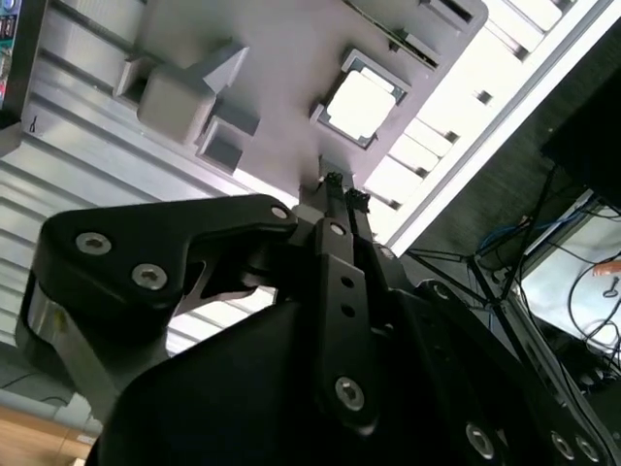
Q: From where this photo was taken, how far away is the surface at (618, 133)? Roughly is fine. Tell me briefly.
A: The camera depth at the surface at (618, 133) is 997 mm.
Q: Nearer to camera: the surface at (588, 133), or the cpu seen at (360, 101)? Use a full sentence.
A: The nearer to the camera, of the surface at (588, 133) and the cpu seen at (360, 101), is the cpu seen at (360, 101).
Q: Please report the distance between the lens and the surface at (426, 144). Roughly is fine. Tell me briefly.
A: The surface at (426, 144) is at a depth of 338 mm.
Q: Estimate the camera's range to the surface at (345, 382). Roughly is fine. Tell me briefly.
A: The surface at (345, 382) is at a depth of 66 mm.
Q: From the camera, how far is the surface at (98, 166)? Roughly is fine. Use a full sentence.
A: Measured from the camera, the surface at (98, 166) is 355 mm away.
Q: What is the true 3D distance from the cpu seen at (360, 101) to the surface at (223, 133)? Roughly is fine. Use a full sentence.
A: The surface at (223, 133) lies at a distance from the cpu seen at (360, 101) of about 118 mm.
Q: Determine the distance from the surface at (98, 166) to the surface at (345, 382). Roughly is fine. Use a full sentence.
A: Going straight from the surface at (98, 166) to the surface at (345, 382) covers 363 mm.
Q: Estimate, in the real 3D scene, the distance from the surface at (588, 133) to the surface at (426, 144). Roughly is fine. Use a full sentence.
A: The surface at (588, 133) and the surface at (426, 144) sit about 1029 mm from each other.
